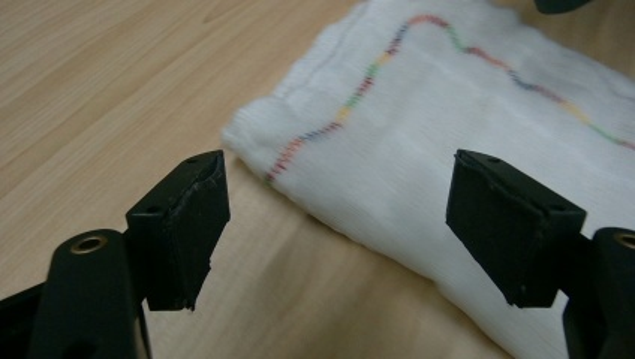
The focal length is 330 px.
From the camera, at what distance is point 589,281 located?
63mm

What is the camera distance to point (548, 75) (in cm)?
15.8

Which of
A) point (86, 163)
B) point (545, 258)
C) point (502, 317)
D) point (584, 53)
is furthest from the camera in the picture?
point (584, 53)

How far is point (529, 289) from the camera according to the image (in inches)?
2.80

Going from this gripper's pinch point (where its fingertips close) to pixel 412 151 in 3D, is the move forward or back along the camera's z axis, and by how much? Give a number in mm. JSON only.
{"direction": "forward", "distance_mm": 25}

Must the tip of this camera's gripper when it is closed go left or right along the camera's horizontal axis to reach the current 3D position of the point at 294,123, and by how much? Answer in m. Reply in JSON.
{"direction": "left", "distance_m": 0.020}

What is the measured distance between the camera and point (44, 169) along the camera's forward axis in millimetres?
147

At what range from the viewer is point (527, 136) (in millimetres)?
140

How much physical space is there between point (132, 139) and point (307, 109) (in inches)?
3.33

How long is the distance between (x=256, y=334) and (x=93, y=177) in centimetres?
10.1

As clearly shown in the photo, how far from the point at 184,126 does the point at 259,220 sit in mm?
62

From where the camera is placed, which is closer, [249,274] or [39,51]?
[249,274]

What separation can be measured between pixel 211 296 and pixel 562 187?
0.143 metres

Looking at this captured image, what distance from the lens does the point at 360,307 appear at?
4.66 inches

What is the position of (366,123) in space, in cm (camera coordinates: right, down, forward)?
(2.1, -2.5, 14.3)

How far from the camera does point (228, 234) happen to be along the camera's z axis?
0.132 m

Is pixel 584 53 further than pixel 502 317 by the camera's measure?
Yes

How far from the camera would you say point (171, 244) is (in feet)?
0.228

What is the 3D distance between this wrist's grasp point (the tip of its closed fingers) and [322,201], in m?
0.020

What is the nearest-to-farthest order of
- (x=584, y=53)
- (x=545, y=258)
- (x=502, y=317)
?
(x=545, y=258) → (x=502, y=317) → (x=584, y=53)

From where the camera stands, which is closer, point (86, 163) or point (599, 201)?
point (599, 201)

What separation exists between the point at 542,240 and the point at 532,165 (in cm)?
8.1

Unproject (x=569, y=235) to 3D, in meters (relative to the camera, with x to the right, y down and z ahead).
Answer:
(0.051, 0.011, 0.066)

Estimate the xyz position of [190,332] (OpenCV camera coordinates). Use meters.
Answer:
(-0.046, 0.055, 0.116)

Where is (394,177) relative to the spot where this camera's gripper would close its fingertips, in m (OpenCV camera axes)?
(0.021, -0.003, 0.020)

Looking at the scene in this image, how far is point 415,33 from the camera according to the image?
169 mm

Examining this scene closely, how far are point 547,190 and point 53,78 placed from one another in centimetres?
22.4
